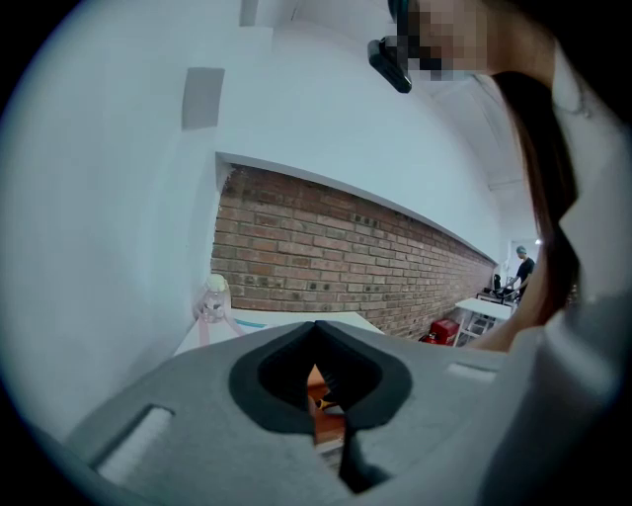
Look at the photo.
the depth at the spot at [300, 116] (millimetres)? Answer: ~550 mm
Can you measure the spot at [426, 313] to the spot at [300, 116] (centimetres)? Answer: ~180.4 cm
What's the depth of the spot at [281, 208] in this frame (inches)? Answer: ~27.6 in
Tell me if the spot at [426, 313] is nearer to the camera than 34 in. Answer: no
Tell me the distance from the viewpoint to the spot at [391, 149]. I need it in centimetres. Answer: ~74.2 cm
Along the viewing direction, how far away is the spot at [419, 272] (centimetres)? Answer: ~108.4 cm
